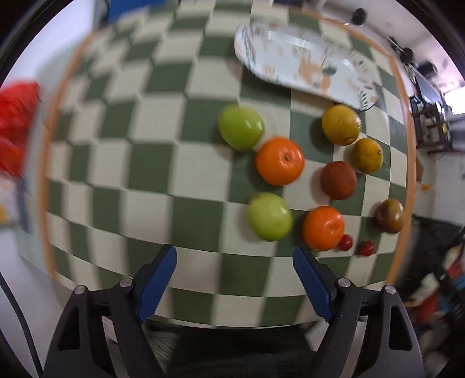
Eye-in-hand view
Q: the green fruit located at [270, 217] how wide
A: 5.0 cm
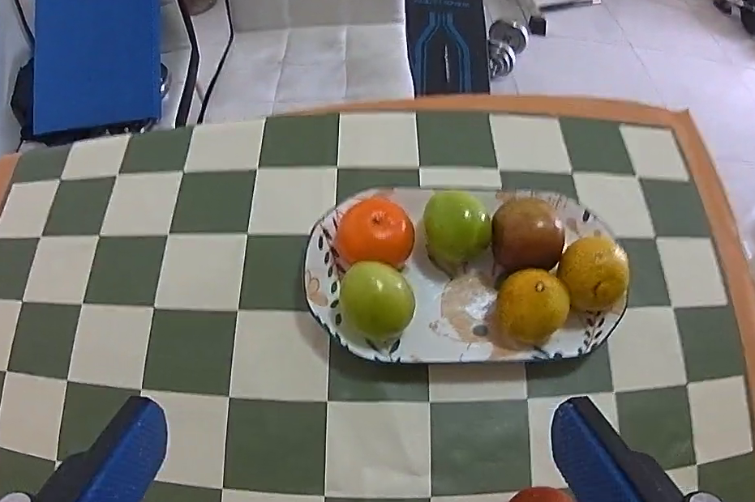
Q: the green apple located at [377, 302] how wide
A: 5.3 cm
